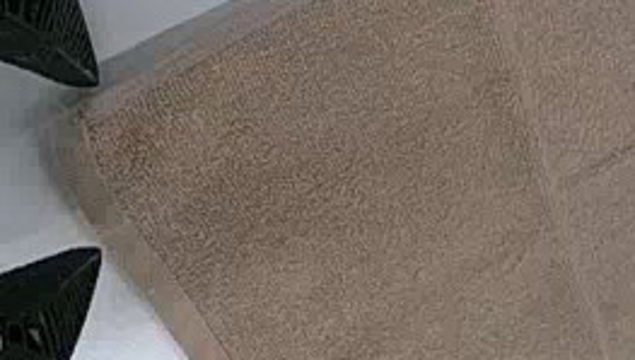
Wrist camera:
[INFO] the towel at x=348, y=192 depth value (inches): 9.7
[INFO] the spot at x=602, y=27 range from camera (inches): 11.1
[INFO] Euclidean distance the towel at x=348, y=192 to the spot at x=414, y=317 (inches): 3.2
